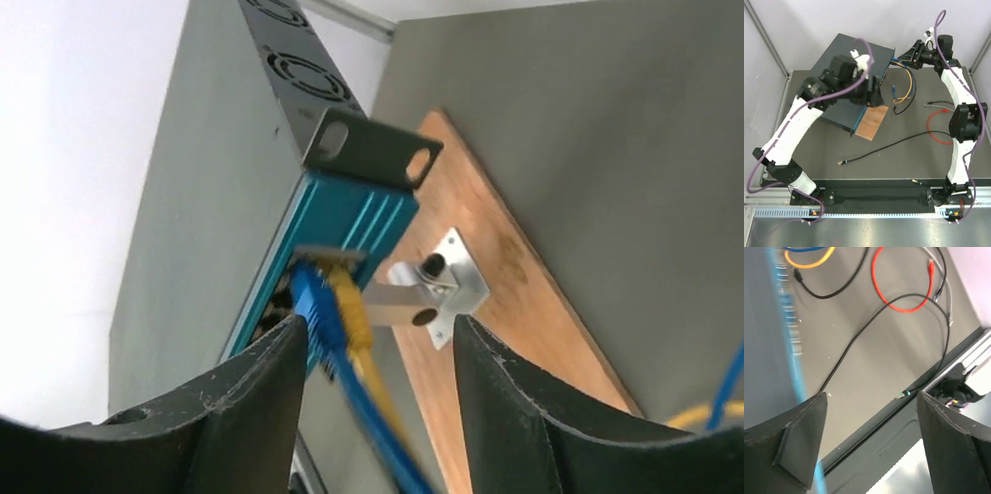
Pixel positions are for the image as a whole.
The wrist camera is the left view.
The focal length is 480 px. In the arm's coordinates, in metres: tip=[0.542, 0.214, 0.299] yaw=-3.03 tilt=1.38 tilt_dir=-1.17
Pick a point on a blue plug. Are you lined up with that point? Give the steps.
Blue plug: at (321, 309)
Going straight down, the gripper lands at: (739, 376)
Error right in the image ≈ -0.015 m
Error up in the image ≈ 0.005 m
Image right, in the arm's axes = (cos(yaw), sin(yaw)) = (cos(-3.03), sin(-3.03)) = (-0.994, -0.111)
Image up, in the arm's axes = (-sin(yaw), cos(yaw)) = (0.111, -0.994)
Move = error right * image right + error up * image up = -0.015 * (-0.994, -0.111) + 0.005 * (0.111, -0.994) = (0.015, -0.003) m
Target = tip + move = (0.542, 0.214) + (0.015, -0.003) = (0.557, 0.211) m
Distance to move = sqrt(0.015^2 + (-0.003)^2) = 0.015 m
Lined up (within 0.02 m)? 0.015 < 0.02, so yes
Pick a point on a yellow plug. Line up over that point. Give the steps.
Yellow plug: at (351, 315)
Going straight down, the gripper lands at: (739, 376)
Error right in the image ≈ -0.013 m
Error up in the image ≈ 0.004 m
Image right, in the arm's axes = (cos(yaw), sin(yaw)) = (cos(-3.03), sin(-3.03)) = (-0.994, -0.111)
Image up, in the arm's axes = (-sin(yaw), cos(yaw)) = (0.111, -0.994)
Move = error right * image right + error up * image up = -0.013 * (-0.994, -0.111) + 0.004 * (0.111, -0.994) = (0.013, -0.003) m
Target = tip + move = (0.542, 0.214) + (0.013, -0.003) = (0.555, 0.211) m
Distance to move = sqrt(0.013^2 + (-0.003)^2) = 0.013 m
Lined up already (within 0.02 m)? 0.013 < 0.02, so yes
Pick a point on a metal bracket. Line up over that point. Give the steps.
Metal bracket: at (434, 284)
Going straight down, the gripper lands at: (739, 376)
Error right in the image ≈ -0.241 m
Error up in the image ≈ 0.111 m
Image right, in the arm's axes = (cos(yaw), sin(yaw)) = (cos(-3.03), sin(-3.03)) = (-0.994, -0.111)
Image up, in the arm's axes = (-sin(yaw), cos(yaw)) = (0.111, -0.994)
Move = error right * image right + error up * image up = -0.241 * (-0.994, -0.111) + 0.111 * (0.111, -0.994) = (0.252, -0.084) m
Target = tip + move = (0.542, 0.214) + (0.252, -0.084) = (0.794, 0.130) m
Distance to move = sqrt(0.252^2 + (-0.084)^2) = 0.266 m
Lined up already (within 0.02 m)? 0.266 >= 0.02, so no
